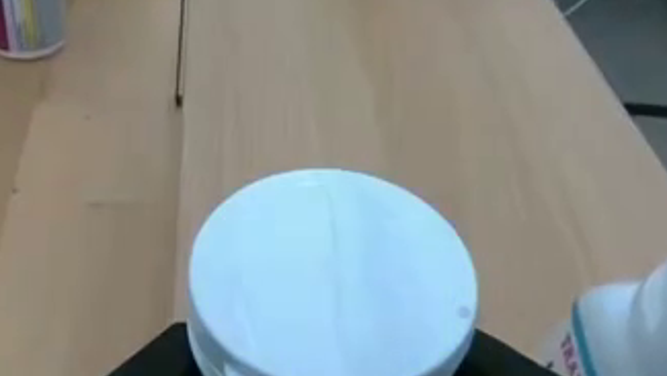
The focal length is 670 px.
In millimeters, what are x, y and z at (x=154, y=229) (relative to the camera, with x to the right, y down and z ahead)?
(-109, 25, 394)

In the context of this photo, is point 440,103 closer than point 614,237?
No

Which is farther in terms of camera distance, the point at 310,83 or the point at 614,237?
the point at 310,83

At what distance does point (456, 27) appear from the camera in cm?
34.3

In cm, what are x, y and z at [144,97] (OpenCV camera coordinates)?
(-14.1, -6.7, 48.4)

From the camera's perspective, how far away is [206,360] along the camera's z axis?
0.084 metres

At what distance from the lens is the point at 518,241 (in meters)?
0.239

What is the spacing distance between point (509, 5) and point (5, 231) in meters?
0.307

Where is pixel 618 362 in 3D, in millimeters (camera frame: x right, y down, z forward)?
(53, 33, 130)

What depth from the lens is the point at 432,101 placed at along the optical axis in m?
0.291

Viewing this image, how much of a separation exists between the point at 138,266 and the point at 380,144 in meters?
0.181

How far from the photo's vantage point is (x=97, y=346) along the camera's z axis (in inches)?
12.92

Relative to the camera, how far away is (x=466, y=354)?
9.1 cm

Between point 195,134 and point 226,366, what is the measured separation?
17.2 centimetres

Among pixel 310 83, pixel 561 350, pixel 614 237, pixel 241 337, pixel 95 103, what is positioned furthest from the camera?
pixel 95 103

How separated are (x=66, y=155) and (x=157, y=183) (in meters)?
0.065

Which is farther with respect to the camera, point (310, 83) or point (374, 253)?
point (310, 83)

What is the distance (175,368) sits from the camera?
82 millimetres

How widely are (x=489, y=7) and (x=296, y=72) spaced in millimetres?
133

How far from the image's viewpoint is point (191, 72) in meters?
0.270

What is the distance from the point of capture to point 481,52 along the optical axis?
0.329m

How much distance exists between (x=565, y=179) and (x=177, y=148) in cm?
26.7

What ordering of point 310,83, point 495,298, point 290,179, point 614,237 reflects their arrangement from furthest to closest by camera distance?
point 310,83
point 614,237
point 495,298
point 290,179
